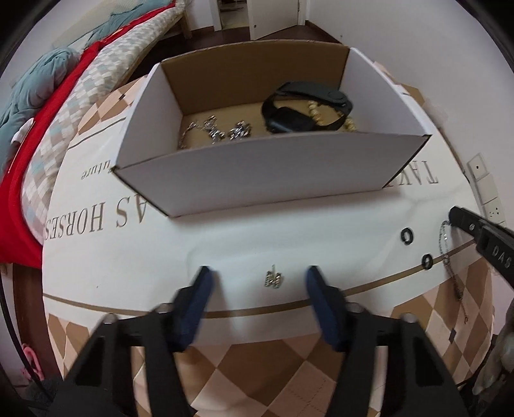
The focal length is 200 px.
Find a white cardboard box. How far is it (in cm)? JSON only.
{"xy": [251, 173], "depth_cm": 10.1}
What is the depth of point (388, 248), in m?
0.127
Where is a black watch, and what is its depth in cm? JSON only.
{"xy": [295, 118], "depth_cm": 15.0}
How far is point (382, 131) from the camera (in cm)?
12.3
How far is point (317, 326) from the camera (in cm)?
11.3
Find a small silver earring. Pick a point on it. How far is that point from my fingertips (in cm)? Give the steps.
Where the fingertips would meet: at (258, 269), depth ≈ 13.1 cm
Small silver earring: at (273, 278), depth ≈ 12.5 cm
Forward = object depth - fingertip depth = 12.5 - 13.1 = -0.6 cm
Right of the fingertips ≈ 1.0 cm
Down from the fingertips ≈ 0.5 cm
Straight-line distance = sqrt(forward^2 + right^2 + down^2) = sqrt((-0.6)^2 + 1.0^2 + 0.5^2) = 1.3 cm
